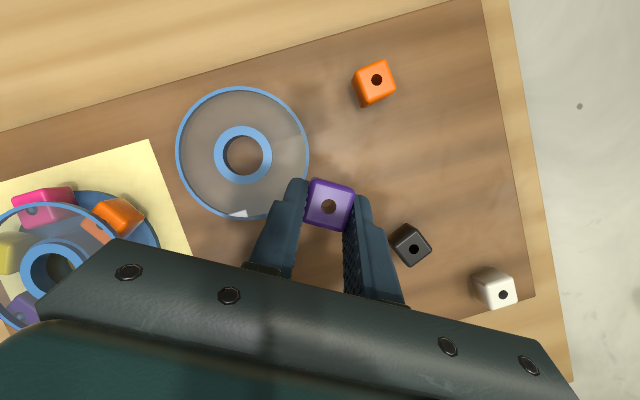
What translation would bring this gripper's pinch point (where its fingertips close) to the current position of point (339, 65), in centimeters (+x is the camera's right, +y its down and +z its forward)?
(1.1, -10.4, 5.2)

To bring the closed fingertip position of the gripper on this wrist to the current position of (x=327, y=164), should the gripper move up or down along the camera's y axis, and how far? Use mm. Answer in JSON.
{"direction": "up", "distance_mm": 29}

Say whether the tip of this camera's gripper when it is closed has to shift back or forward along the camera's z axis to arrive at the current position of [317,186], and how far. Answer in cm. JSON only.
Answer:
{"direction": "back", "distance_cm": 1.9}

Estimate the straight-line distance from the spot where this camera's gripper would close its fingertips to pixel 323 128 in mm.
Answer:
81

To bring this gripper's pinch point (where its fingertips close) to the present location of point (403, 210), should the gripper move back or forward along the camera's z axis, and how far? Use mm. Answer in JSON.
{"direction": "forward", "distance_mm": 70}

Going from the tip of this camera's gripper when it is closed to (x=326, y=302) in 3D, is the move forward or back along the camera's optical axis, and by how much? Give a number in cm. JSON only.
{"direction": "back", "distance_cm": 9.0}

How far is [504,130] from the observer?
0.218 meters

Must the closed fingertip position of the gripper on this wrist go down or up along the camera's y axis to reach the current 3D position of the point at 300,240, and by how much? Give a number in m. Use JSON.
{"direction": "down", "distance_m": 0.033}

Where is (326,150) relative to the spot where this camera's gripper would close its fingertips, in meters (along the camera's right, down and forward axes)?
(0.002, -0.040, 0.060)

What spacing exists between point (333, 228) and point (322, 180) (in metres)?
0.025

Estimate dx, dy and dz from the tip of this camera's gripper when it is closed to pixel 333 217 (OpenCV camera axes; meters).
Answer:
(0.003, 0.008, -0.016)

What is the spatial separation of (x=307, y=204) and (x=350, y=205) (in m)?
0.022

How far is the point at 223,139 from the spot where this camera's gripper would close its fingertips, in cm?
9.8

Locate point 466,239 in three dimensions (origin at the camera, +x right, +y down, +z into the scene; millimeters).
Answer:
(126, 34, 229)

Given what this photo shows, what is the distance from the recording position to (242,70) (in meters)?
0.202

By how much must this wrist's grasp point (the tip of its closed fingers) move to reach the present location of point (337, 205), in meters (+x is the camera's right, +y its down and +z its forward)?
(0.005, 0.002, -0.017)

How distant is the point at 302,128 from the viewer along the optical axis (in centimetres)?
19.9

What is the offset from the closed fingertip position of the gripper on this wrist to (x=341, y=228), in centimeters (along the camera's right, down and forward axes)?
(0.8, 1.4, -1.5)

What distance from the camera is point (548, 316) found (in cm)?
25.3

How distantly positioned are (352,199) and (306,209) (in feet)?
0.079
